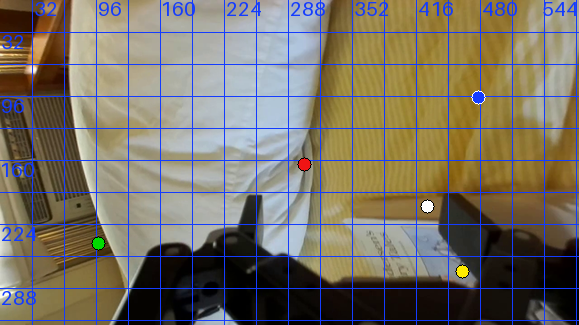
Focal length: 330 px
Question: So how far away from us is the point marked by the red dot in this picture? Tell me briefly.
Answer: 422 mm or so.

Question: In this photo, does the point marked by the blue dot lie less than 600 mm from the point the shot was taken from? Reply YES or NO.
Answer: YES

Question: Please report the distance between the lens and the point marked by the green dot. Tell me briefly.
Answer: The depth is 1217 mm.

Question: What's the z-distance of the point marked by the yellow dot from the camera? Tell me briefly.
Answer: 285 mm.

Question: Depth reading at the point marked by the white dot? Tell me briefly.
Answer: Estimated at 296 mm.

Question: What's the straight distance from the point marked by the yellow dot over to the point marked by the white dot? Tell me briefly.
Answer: Looks like 61 mm.

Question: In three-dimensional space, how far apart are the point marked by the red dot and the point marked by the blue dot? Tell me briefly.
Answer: approx 214 mm

